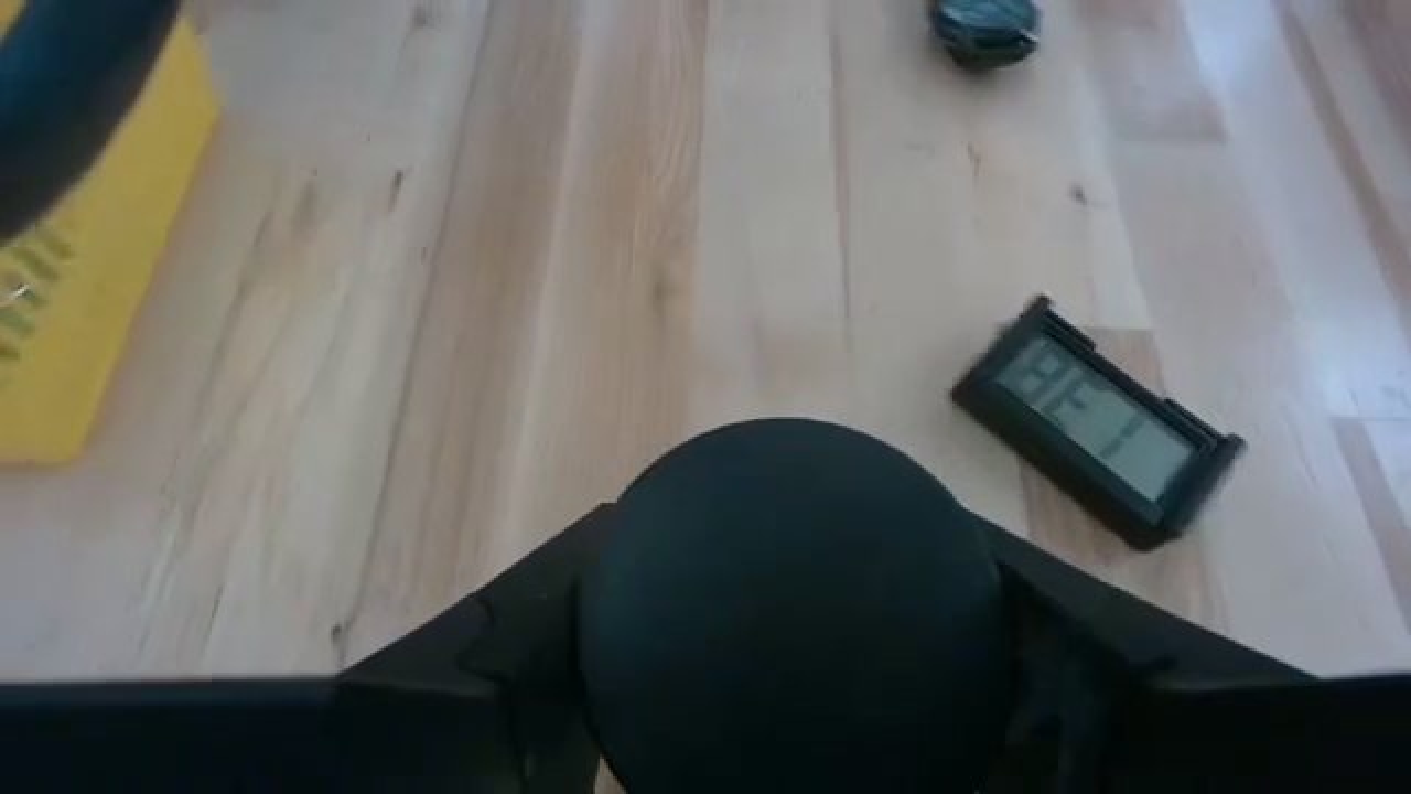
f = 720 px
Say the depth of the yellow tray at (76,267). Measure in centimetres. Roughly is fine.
~18 cm
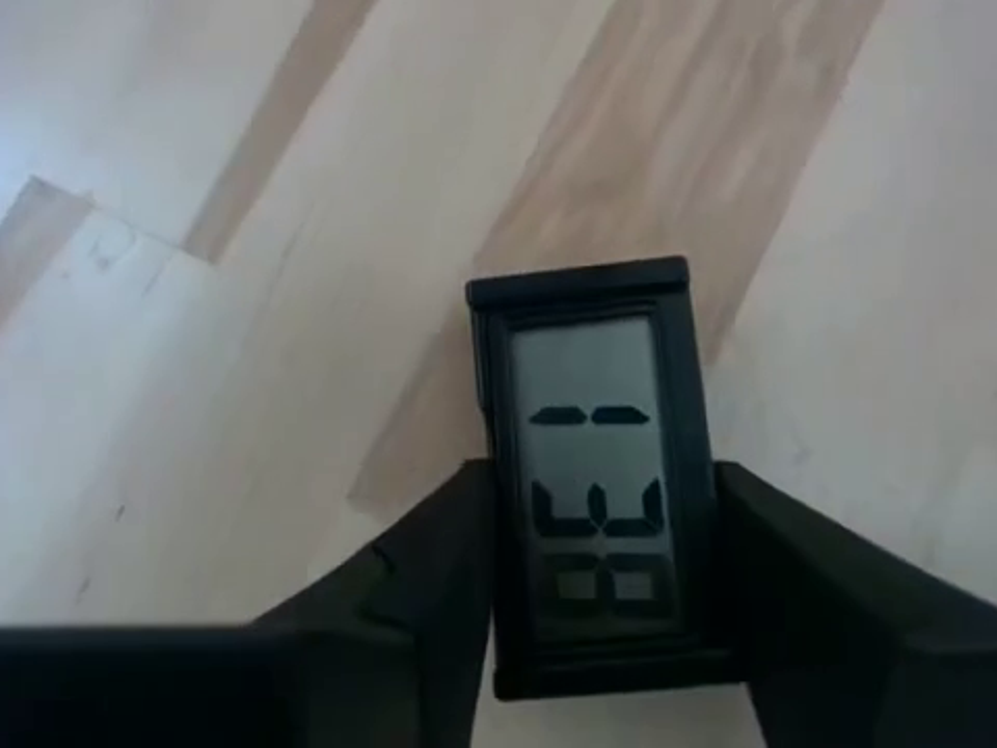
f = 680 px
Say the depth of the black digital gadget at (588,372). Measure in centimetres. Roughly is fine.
~10 cm
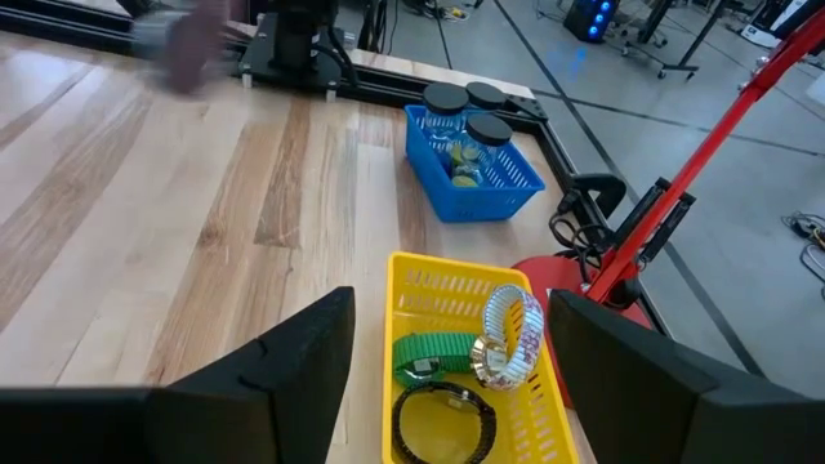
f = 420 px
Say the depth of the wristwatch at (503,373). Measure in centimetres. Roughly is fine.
~28 cm
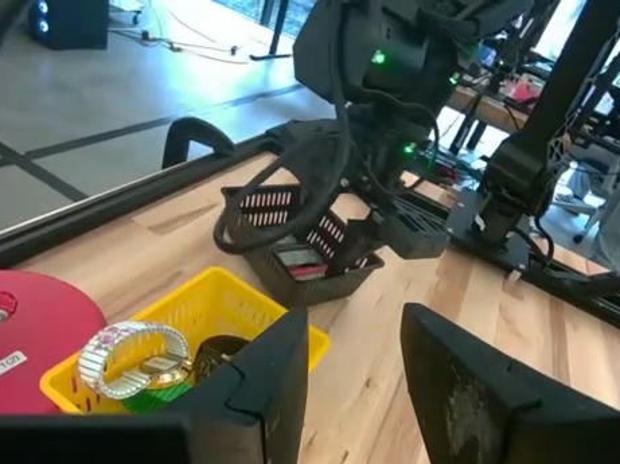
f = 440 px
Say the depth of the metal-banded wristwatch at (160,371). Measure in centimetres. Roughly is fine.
~28 cm
